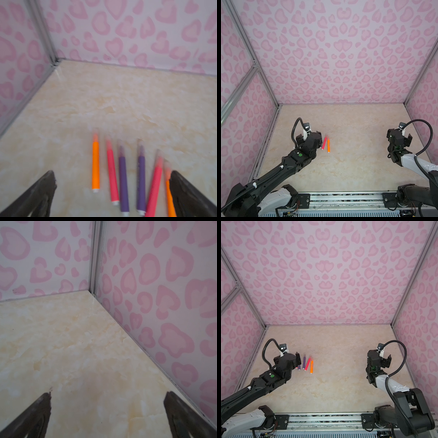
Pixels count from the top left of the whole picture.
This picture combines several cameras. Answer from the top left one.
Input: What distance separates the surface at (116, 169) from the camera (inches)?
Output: 10.7 in.
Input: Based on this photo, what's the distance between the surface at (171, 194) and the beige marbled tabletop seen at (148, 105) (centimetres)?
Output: roughly 30.5 cm
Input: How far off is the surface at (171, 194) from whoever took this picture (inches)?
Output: Roughly 3.6 in from the viewpoint.
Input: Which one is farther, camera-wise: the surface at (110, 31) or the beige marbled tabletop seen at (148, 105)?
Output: The surface at (110, 31) is the farther one.
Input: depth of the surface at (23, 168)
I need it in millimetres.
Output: Its depth is about 282 mm.
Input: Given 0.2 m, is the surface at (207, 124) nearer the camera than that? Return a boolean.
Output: false
